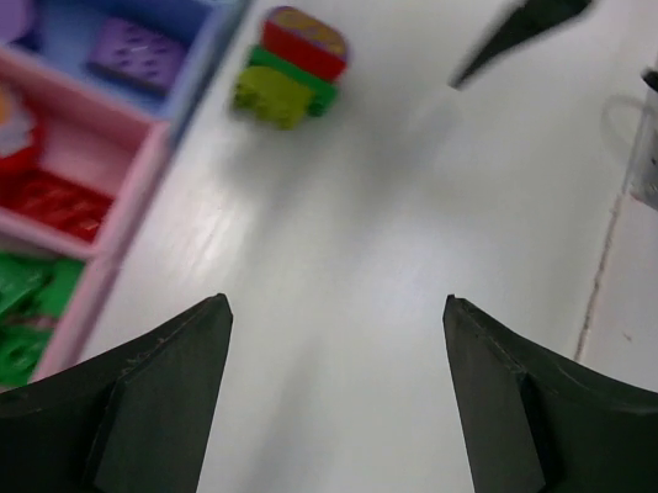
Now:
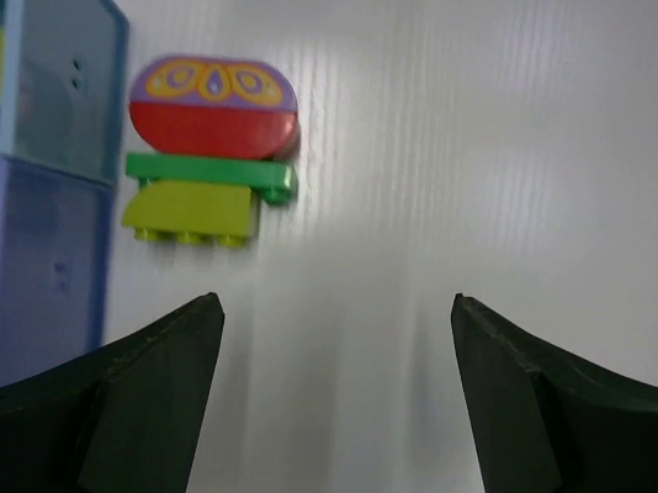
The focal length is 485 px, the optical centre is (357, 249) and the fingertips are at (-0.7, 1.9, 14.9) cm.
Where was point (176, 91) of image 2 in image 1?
[289, 25]
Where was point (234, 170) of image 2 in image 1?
[308, 78]
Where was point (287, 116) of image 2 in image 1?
[343, 63]
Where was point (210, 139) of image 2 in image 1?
[299, 57]
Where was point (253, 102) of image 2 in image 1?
[327, 49]
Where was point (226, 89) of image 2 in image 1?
[315, 35]
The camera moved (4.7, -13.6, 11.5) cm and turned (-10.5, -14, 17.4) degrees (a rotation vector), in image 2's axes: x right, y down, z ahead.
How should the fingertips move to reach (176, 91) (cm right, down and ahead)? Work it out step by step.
In image 1: (289, 25)
Lens distortion: small
With the camera's turn undone = (289, 25) rotated by (10.5, 14, -17.4) degrees = (322, -70)
Shift in y = -70 - 91 = -161 px
Pixels from centre = -70 - 249 = -319 px
Depth = (focal length * move down - pixels from centre * move ahead) / shift = (485 * (-13.6) - (-319) * 11.5) / (-161) = (-6596 - (-3668.5)) / (-161) = -2927.5 / (-161) = 18.2 cm
Right of the camera = (x - centre x) * depth / focal length = (176 - 357) * 18.2 / 485 = -6.8 cm
Down from the camera = (y - centre y) * depth / focal length = (91 - 249) * 18.2 / 485 = -5.9 cm
Offset = (right, down, depth) - fingertips = (-6.8, -5.9, 18.2) - (-0.7, 1.9, 14.9) = (-6.1, -7.8, 3.3) cm
Between the fingers? no
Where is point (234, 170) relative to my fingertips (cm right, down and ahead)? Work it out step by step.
In image 1: (308, 78)
Lens distortion: small
With the camera's turn undone = (308, 78) rotated by (10.5, 14, -17.4) degrees = (359, -21)
Shift in y = -21 - 170 = -191 px
Pixels from centre = -21 - 249 = -270 px
Depth = (focal length * move down - pixels from centre * move ahead) / shift = (485 * (-13.6) - (-270) * 11.5) / (-191) = (-6596 - (-3105)) / (-191) = -3491 / (-191) = 18.3 cm
Right of the camera = (x - centre x) * depth / focal length = (234 - 357) * 18.3 / 485 = -4.6 cm
Down from the camera = (y - centre y) * depth / focal length = (170 - 249) * 18.3 / 485 = -3.0 cm
Offset = (right, down, depth) - fingertips = (-4.6, -3.0, 18.3) - (-0.7, 1.9, 14.9) = (-3.9, -4.9, 3.4) cm
Between the fingers? no
